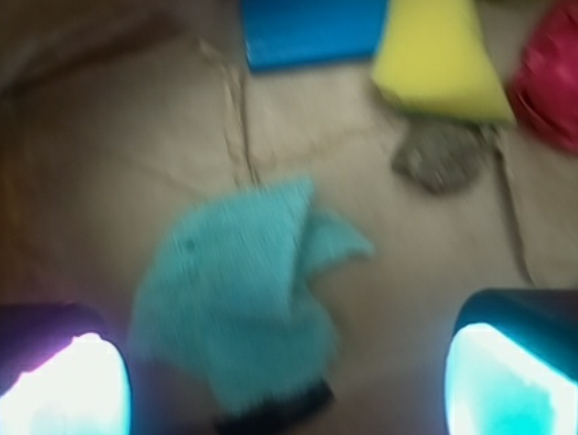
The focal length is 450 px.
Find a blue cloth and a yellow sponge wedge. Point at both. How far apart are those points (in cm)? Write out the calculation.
Blue cloth: pixel (227, 310), depth ≈ 15.5 cm
Yellow sponge wedge: pixel (432, 70), depth ≈ 15.0 cm
Gap in the image plane ≈ 10.8 cm
Depth gap = 15.5 − 15.0 = 0.5 cm
Straight-line distance = √(gap in the image plane² + depth gap²) = √(10.8² + 0.5²) = 10.8 cm
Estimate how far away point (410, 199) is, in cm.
19.4
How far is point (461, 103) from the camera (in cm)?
15.0
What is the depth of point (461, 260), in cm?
19.1
